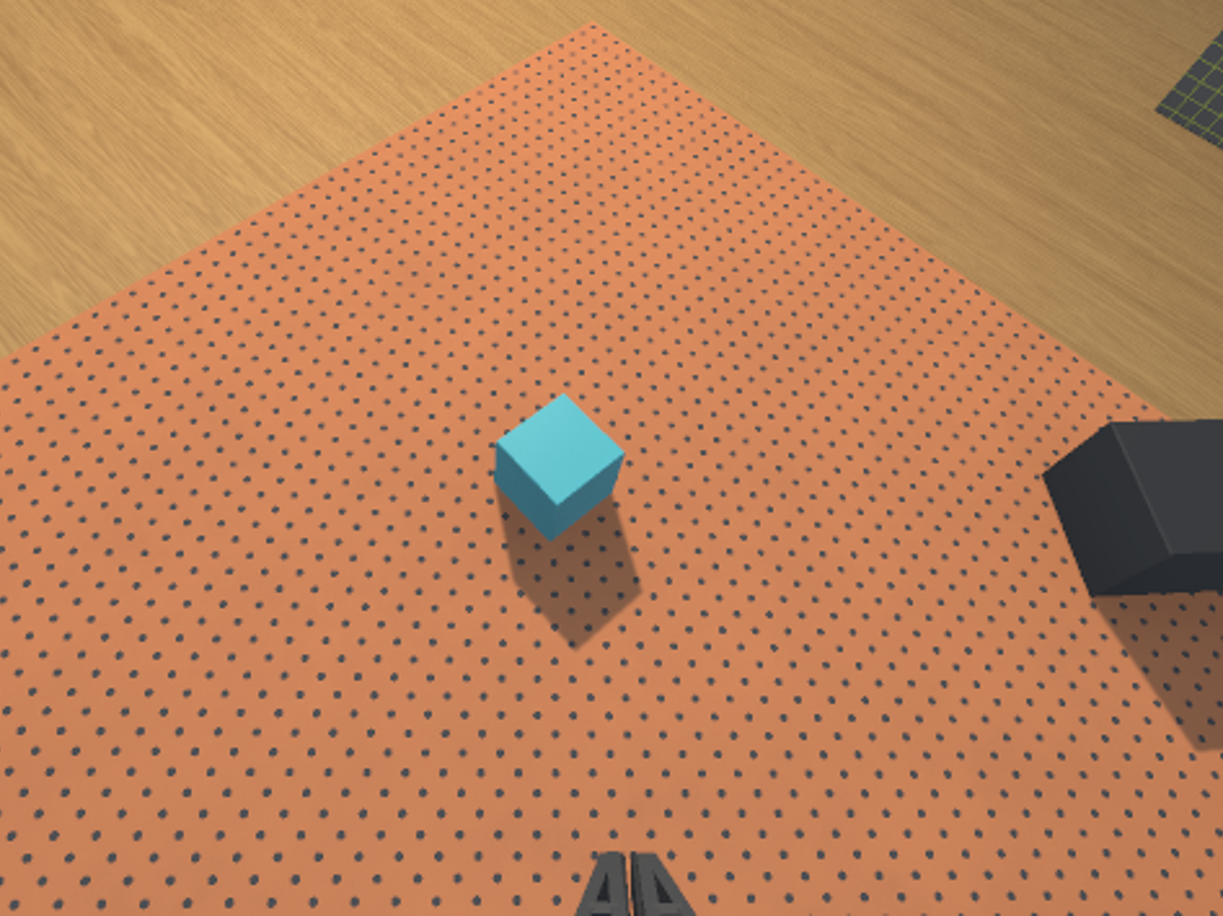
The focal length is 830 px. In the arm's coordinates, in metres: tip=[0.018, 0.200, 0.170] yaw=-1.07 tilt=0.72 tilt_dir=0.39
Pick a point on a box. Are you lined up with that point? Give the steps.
Box: pixel (1180, 508)
Going straight down, the gripper lands at: (544, 890)
Gap right in the image ≈ 0.259 m
Gap up in the image ≈ 0.143 m
Image right, in the arm's axes = (cos(yaw), sin(yaw)) = (cos(-1.07), sin(-1.07)) = (0.480, -0.877)
Image up, in the arm's axes = (-sin(yaw), cos(yaw)) = (0.877, 0.480)
Move = gap right · image right + gap up · image up = 0.259 · (0.480, -0.877) + 0.143 · (0.877, 0.480) = (0.250, -0.159) m
Goal = tip + move = (0.018, 0.200) + (0.250, -0.159) = (0.268, 0.041) m
Distance to move = √(0.250² + (-0.159)²) = 0.296 m
Lined up (within 0.02 m)? 0.296 ≥ 0.02, so no
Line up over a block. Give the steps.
Block: pixel (557, 467)
Going straight down, the gripper lands at: (544, 890)
Gap right in the image ≈ 0.000 m
Gap up in the image ≈ 0.155 m
Image right, in the arm's axes = (cos(yaw), sin(yaw)) = (cos(-1.07), sin(-1.07)) = (0.480, -0.877)
Image up, in the arm's axes = (-sin(yaw), cos(yaw)) = (0.877, 0.480)
Move = gap right · image right + gap up · image up = 0.000 · (0.480, -0.877) + 0.155 · (0.877, 0.480) = (0.136, 0.074) m
Goal = tip + move = (0.018, 0.200) + (0.136, 0.074) = (0.154, 0.274) m
Distance to move = √(0.136² + 0.074²) = 0.155 m
Lined up before moving (within 0.02 m)? 0.155 ≥ 0.02, so no
